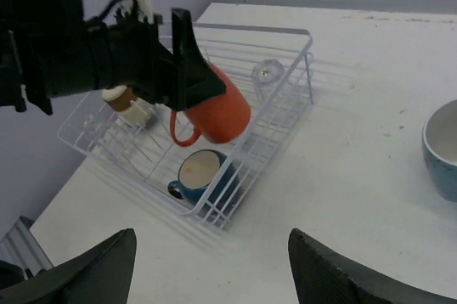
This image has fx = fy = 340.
**Question:** To bring the dark-blue mug at [198, 171] to the light-blue mug at [450, 132], should the robot move it toward the left or the right side of the image? Return JSON.
**Answer:** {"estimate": "right"}

**Question:** Tell me: right or left, which direction moves the gripper toward the orange mug at [220, 119]? Return JSON.
**Answer:** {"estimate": "right"}

**Question:** Take the orange mug at [220, 119] as the reference point: in the frame, is the dark-blue mug at [198, 171] up or down from it? Return JSON.
**Answer:** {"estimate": "down"}

